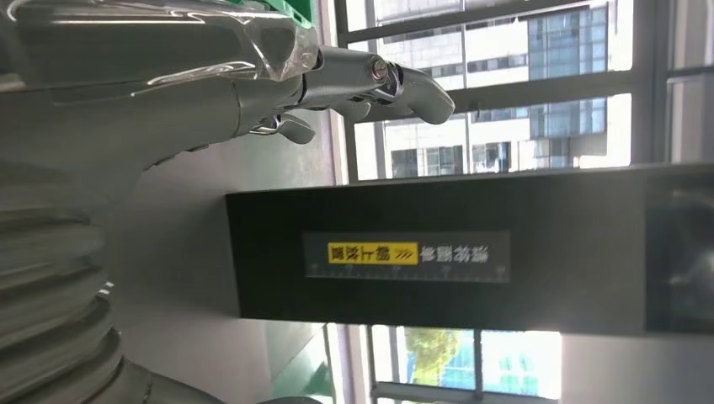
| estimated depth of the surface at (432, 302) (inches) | 12 |
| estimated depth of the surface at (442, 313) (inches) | 12 |
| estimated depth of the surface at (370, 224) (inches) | 12 |
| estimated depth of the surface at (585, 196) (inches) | 10 |
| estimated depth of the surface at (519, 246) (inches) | 11 |
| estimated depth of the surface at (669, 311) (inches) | 10 |
